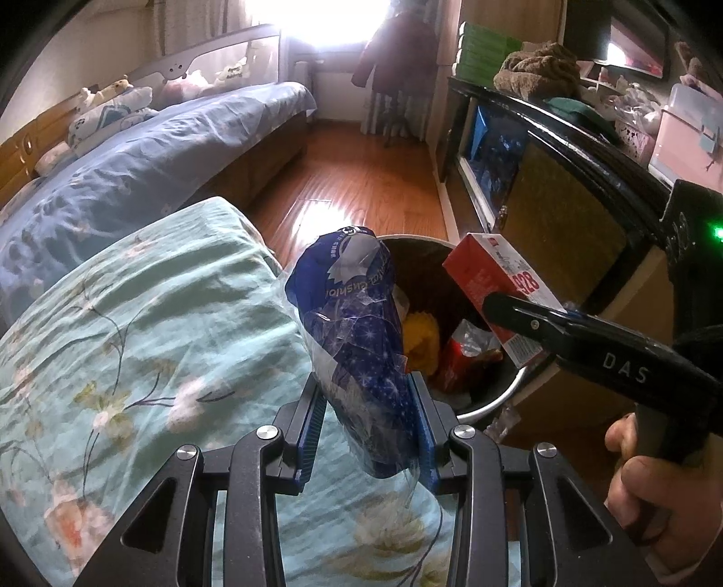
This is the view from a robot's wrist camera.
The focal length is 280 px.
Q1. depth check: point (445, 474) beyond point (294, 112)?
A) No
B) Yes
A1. A

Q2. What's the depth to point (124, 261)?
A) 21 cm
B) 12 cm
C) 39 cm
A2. A

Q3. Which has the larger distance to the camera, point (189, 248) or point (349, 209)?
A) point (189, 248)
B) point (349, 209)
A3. B

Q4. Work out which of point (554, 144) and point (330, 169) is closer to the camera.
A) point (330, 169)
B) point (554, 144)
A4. B

